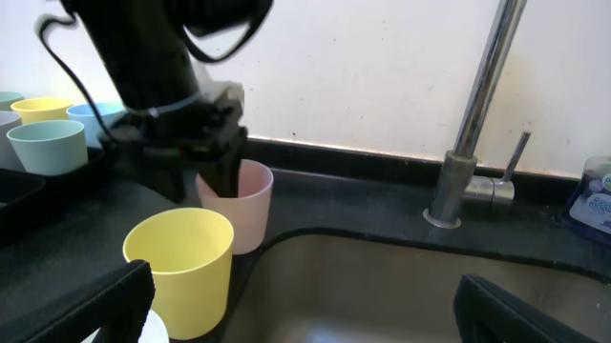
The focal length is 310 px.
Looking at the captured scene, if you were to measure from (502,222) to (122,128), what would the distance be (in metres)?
0.46

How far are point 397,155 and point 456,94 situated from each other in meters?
0.12

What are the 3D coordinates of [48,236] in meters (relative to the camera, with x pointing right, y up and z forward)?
(-0.278, -0.068, 0.337)

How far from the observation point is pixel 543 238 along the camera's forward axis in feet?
1.28

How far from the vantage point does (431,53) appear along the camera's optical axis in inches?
16.40

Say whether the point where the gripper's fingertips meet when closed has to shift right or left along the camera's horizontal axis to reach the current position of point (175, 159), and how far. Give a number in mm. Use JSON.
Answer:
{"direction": "left", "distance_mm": 99}

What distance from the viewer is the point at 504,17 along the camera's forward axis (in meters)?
0.30

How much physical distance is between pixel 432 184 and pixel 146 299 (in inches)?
18.02

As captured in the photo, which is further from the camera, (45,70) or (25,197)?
(45,70)

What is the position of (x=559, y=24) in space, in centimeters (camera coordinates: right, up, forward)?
(31.7, 18.7, 38.5)

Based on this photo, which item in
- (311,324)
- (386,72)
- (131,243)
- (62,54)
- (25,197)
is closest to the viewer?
(131,243)

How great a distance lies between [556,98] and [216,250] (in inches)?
18.77

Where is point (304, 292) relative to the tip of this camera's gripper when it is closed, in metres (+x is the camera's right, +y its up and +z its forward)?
(0.000, -0.086, 0.222)

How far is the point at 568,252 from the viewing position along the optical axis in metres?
0.37

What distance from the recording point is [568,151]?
450 millimetres

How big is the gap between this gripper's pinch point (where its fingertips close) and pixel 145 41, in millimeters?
176

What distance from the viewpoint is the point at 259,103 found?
1.583 ft

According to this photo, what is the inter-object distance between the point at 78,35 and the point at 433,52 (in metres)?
0.52

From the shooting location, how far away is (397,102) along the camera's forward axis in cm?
45.1

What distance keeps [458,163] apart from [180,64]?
309mm

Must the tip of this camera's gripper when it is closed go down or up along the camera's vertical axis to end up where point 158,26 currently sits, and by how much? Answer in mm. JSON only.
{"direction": "up", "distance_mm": 126}

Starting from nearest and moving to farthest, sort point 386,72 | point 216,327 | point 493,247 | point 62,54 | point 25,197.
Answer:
point 216,327, point 25,197, point 493,247, point 386,72, point 62,54

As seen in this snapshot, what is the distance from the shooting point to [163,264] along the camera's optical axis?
0.836ft

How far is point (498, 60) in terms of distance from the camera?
1.042 ft

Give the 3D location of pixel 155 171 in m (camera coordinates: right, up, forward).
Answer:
(-0.121, 0.002, 0.252)

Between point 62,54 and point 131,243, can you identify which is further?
point 62,54

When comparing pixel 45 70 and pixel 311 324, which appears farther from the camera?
pixel 45 70
